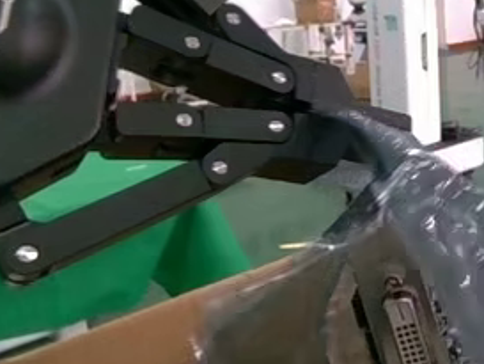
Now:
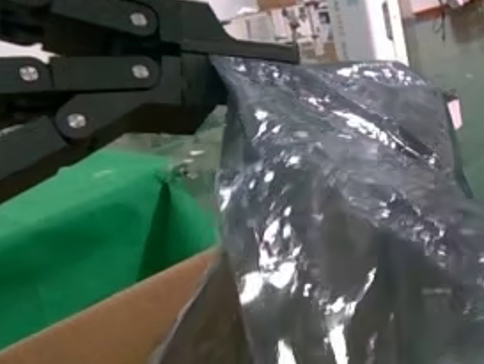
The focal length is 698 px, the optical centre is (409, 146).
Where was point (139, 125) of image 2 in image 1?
[262, 173]
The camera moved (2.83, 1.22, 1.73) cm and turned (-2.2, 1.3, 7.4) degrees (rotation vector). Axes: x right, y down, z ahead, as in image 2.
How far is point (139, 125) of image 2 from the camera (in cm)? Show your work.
In image 1: (262, 173)
Lens distortion: small
Corrected for the turn = (262, 173) rotated by (2.2, -1.3, -7.4) degrees = (249, 166)
Parallax in x = 249 − 139 = 110 px
Pixels from centre = 249 − 409 = -160 px
Depth = (focal length × move right − pixels from centre × move ahead) ÷ parallax = (698 × 2.83 − (-160) × 1.73) ÷ 110 = (1975.34 − (-276.8)) ÷ 110 = 2252.14 ÷ 110 = 20.5 cm
